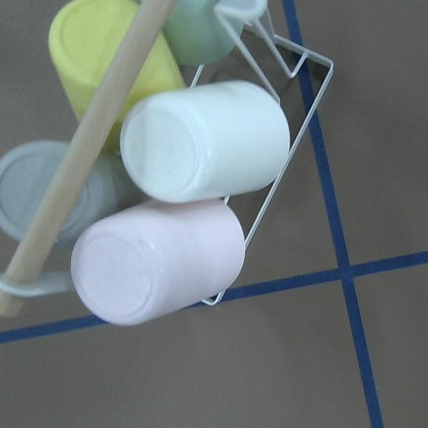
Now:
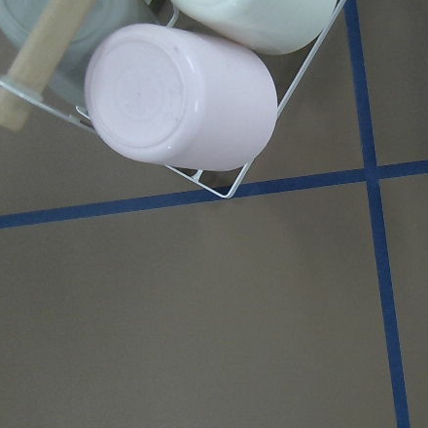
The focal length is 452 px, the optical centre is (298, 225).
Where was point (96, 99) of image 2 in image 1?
[81, 279]
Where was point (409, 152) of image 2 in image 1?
[378, 250]
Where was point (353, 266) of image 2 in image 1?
[335, 359]
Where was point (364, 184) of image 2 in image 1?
[339, 282]
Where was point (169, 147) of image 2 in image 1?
[143, 315]
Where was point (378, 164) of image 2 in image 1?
[351, 264]
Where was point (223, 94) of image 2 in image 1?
[186, 263]
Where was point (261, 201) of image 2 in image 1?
[246, 304]
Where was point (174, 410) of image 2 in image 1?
out of view
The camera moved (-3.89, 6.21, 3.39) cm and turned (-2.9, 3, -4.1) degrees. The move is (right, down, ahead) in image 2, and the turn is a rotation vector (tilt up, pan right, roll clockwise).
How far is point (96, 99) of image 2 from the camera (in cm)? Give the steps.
In image 1: (81, 279)
Lens distortion: small
Corrected for the turn = (81, 279) rotated by (2.9, -3, 4.1) degrees = (49, 240)
Parallax in y = 240 - 99 = 141 px
Pixels from centre = 240 - 225 = 15 px
Depth = (focal length * move down - pixels from centre * move ahead) / parallax = (452 * 6.21 - 15 * 3.39) / 141 = (2806.92 - 50.85) / 141 = 2756.07 / 141 = 19.5 cm
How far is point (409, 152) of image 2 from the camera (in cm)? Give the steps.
In image 1: (378, 250)
Lens distortion: small
Corrected for the turn = (378, 250) rotated by (2.9, -3, 4.1) degrees = (353, 232)
Parallax in y = 232 - 152 = 80 px
Pixels from centre = 232 - 225 = 7 px
Depth = (focal length * move down - pixels from centre * move ahead) / parallax = (452 * 6.21 - 7 * 3.39) / 80 = (2806.92 - 23.73) / 80 = 2783.19 / 80 = 34.8 cm
